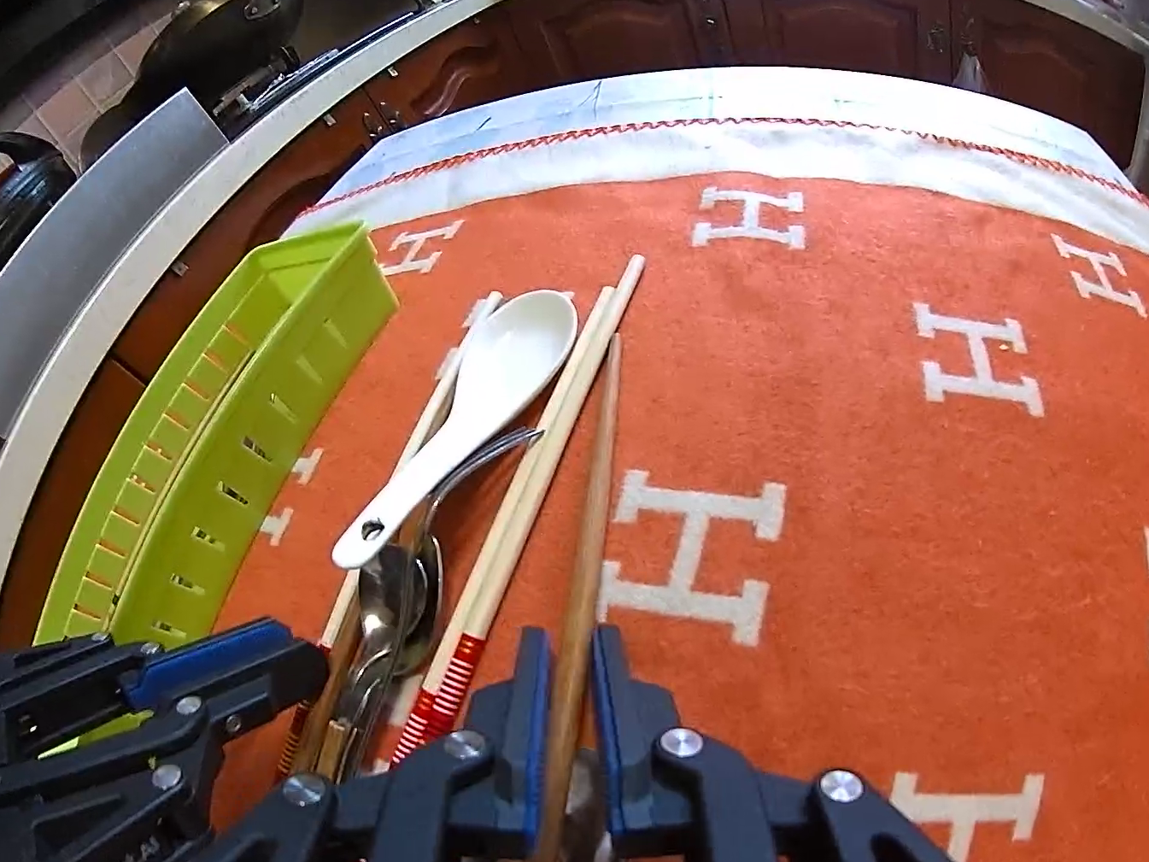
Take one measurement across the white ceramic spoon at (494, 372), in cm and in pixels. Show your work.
True size ≈ 10.7 cm
Edge pixels: (361, 511), (567, 297)
Apparent size = √((567 − 361)² + (511 − 297)²) = 297 px
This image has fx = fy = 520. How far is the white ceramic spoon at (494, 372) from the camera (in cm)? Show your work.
Distance from the camera = focal length × true size / apparent size = 520 × 10.7 / 297 = 18.7 cm
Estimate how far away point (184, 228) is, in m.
0.30
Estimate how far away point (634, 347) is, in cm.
17.1
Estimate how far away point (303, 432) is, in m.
0.20
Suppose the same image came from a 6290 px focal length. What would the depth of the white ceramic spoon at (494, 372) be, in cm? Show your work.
Distance from the camera = focal length × true size / apparent size = 6290 × 10.7 / 297 = 226.6 cm
